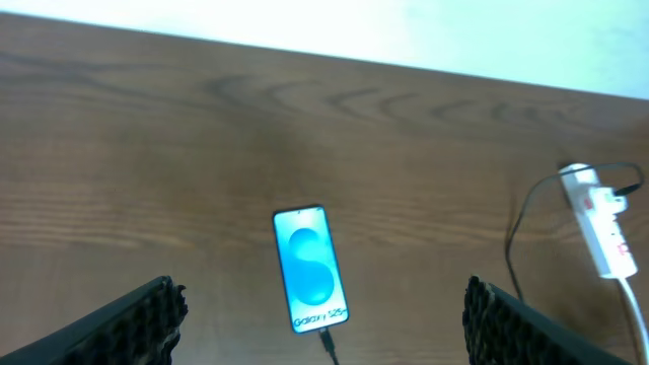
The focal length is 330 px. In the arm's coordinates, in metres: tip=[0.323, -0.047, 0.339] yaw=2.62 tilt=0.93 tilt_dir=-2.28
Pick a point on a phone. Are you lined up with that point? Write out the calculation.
Phone: pixel (314, 290)
Where the gripper would land if lowered vertically: (256, 330)
Offset right in the picture ≈ 0.069 m
Offset up in the picture ≈ 0.048 m
Picture right, in the arm's axes = (cos(yaw), sin(yaw)) = (cos(2.62), sin(2.62)) = (-0.867, 0.498)
Picture up, in the arm's axes = (-sin(yaw), cos(yaw)) = (-0.498, -0.867)
Move = offset right × picture right + offset up × picture up = 0.069 × (-0.867, 0.498) + 0.048 × (-0.498, -0.867) = (-0.084, -0.007) m
New position = tip + move = (0.323, -0.047) + (-0.084, -0.007) = (0.239, -0.054) m
Length of the move = √((-0.084)² + (-0.007)²) = 0.084 m
Lined up (within 0.02 m)? 0.084 ≥ 0.02, so no
